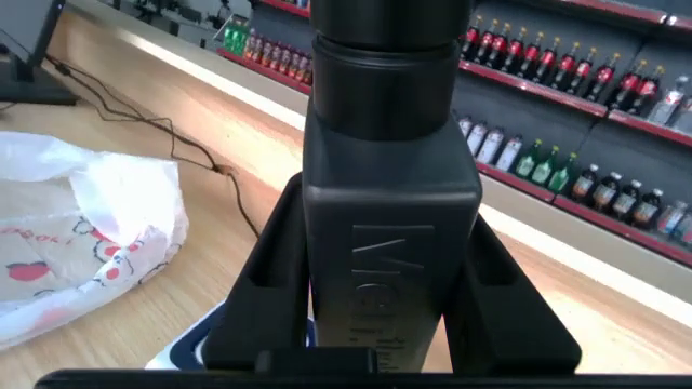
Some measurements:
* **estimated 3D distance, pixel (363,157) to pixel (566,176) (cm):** 182.5
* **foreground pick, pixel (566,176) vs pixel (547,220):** pixel (547,220)
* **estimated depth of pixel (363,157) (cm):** 7.5
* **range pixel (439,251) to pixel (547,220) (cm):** 32.7
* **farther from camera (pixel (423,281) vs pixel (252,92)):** pixel (252,92)
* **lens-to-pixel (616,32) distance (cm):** 150.3
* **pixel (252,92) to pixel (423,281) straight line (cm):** 43.0
